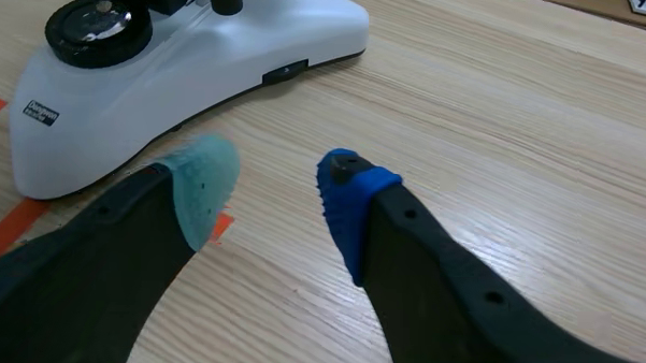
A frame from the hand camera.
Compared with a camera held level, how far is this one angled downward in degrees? 57
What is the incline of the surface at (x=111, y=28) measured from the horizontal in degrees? 2
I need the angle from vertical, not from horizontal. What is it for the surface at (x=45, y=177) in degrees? 26
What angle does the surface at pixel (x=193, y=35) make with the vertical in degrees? 58
